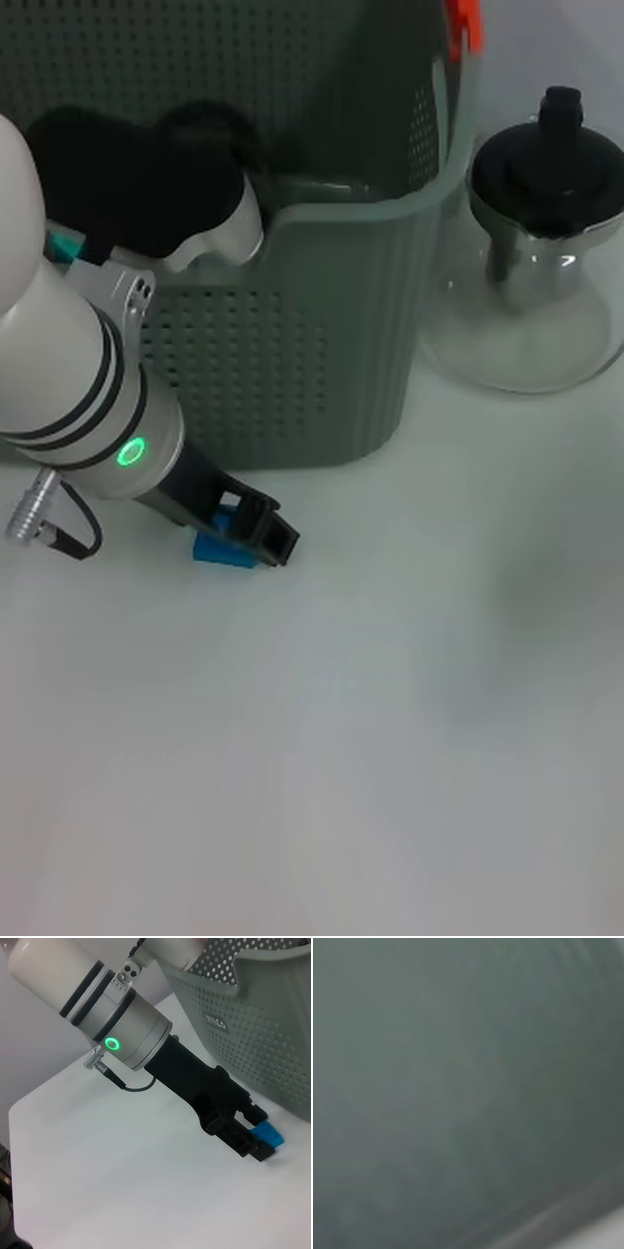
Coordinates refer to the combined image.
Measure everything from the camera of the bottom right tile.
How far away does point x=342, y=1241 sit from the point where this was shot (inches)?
Roughly 7.6 inches.
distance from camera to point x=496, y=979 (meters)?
Approximately 0.225 meters.
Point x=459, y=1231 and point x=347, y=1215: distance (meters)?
They're about 0.028 meters apart.
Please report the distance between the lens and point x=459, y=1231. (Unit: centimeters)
19.9 centimeters from the camera.
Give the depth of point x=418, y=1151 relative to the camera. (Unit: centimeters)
20.4 centimeters from the camera.
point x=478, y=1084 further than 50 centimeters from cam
no
